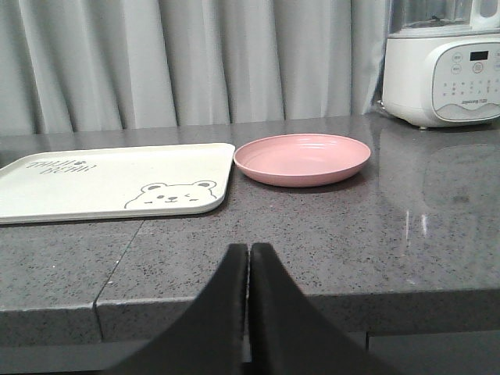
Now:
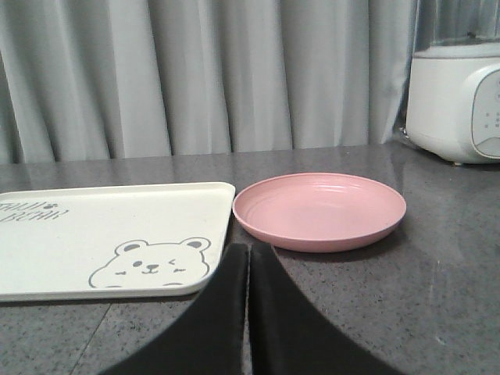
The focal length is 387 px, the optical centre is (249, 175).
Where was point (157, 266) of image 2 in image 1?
[176, 197]
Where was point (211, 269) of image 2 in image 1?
[218, 198]
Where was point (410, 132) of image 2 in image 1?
[385, 102]
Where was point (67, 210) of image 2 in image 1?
[95, 165]
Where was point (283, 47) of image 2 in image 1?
[276, 29]
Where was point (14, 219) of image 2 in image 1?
[51, 171]
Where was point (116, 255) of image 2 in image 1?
[143, 192]
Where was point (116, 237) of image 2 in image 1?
[140, 181]
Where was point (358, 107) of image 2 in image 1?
[341, 82]
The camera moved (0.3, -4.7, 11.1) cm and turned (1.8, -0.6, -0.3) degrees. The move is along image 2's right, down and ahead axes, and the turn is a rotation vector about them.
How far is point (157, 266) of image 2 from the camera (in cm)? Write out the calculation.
Match in image 1: (176, 197)
Lens distortion: small
Corrected for the turn = (176, 197) rotated by (-1.8, 0.6, 0.3) degrees = (180, 209)
Disparity in y = 209 - 266 = -57 px
Pixels from centre = 209 - 175 = 34 px
Depth = (focal length * move down - pixels from centre * move ahead) / disparity = (387 * (-4.7) - 34 * 11.1) / (-57) = (-1818.9 - 377.4) / (-57) = -2196.3 / (-57) = 38.5 cm
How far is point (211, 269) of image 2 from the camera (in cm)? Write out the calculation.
Match in image 1: (218, 198)
Lens distortion: small
Corrected for the turn = (218, 198) rotated by (-1.8, 0.6, 0.3) degrees = (222, 210)
Disparity in y = 210 - 269 = -59 px
Pixels from centre = 210 - 175 = 35 px
Depth = (focal length * move down - pixels from centre * move ahead) / disparity = (387 * (-4.7) - 35 * 11.1) / (-59) = (-1818.9 - 388.5) / (-59) = -2207.4 / (-59) = 37.4 cm
